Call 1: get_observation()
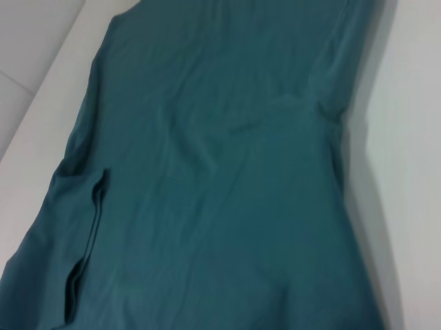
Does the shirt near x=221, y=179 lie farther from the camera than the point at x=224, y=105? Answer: no
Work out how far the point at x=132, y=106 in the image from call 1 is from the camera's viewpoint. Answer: 55.1cm
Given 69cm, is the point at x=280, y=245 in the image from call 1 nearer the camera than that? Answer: yes
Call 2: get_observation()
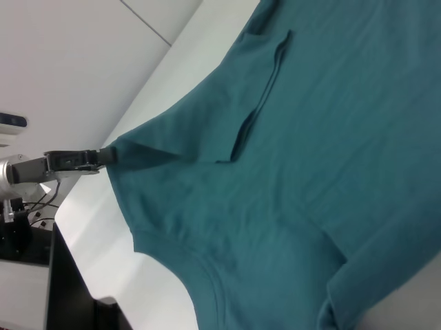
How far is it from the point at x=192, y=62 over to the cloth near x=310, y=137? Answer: 41.5cm
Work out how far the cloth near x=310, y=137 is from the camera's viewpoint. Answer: 38.8cm
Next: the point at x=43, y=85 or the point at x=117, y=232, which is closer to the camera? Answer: the point at x=117, y=232
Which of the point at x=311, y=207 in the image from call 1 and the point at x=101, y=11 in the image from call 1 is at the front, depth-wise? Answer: the point at x=311, y=207 in the image from call 1
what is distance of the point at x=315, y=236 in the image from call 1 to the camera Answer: 25.9cm
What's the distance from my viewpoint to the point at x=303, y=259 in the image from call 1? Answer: 25.8cm
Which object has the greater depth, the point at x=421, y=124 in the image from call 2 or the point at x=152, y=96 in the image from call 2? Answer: the point at x=152, y=96 in the image from call 2
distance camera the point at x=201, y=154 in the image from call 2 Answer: 50.8cm
